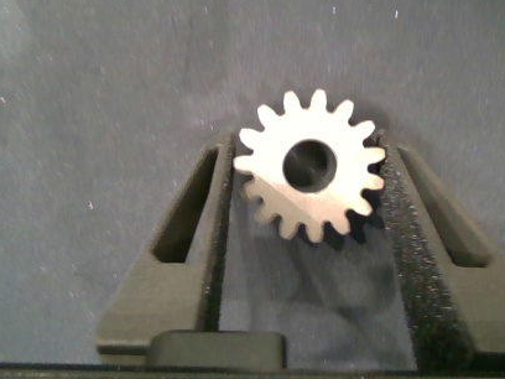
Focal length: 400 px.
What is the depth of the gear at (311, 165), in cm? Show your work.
Physical size ~ 4.0 cm
Edge pixels: (284, 97), (338, 232)
Size in pixels = sqrt((338 - 284)**2 + (232 - 97)**2) = 145 px
Depth = focal length * physical size / size in pixels = 400 * 4.0 / 145 = 11.0 cm
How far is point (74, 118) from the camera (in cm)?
13.4
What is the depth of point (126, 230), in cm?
13.6
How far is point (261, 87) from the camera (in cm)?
13.3
